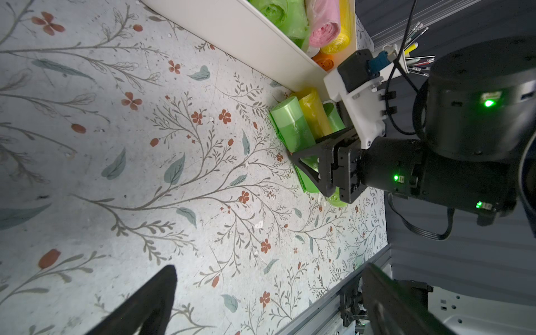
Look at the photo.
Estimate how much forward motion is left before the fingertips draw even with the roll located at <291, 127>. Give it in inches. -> 7.8 in.
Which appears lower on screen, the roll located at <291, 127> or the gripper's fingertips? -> The gripper's fingertips.
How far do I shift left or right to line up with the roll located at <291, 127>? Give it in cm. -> Right 3.4 cm.
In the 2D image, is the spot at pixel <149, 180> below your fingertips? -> No.
